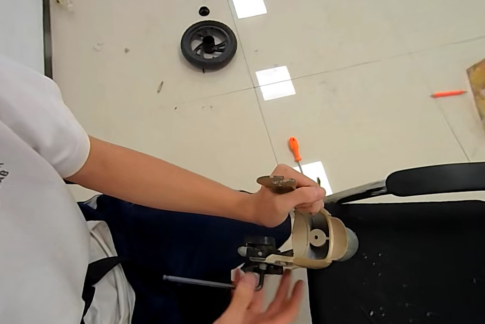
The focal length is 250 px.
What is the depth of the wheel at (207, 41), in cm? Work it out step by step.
Edge pixels: (180, 45), (237, 45)
Physical span ≈ 28.3 cm
Apparent span = 237 - 180 = 57 px
Depth = focal length * physical span / apparent span = 250 * 28.3 / 57 = 124.1 cm
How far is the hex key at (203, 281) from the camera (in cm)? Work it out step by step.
Edge pixels: (162, 277), (235, 287)
Physical span ≈ 8.8 cm
Apparent span = sqrt((235 - 162)^2 + (287 - 277)^2) = 74 px
Depth = focal length * physical span / apparent span = 250 * 8.8 / 74 = 29.7 cm
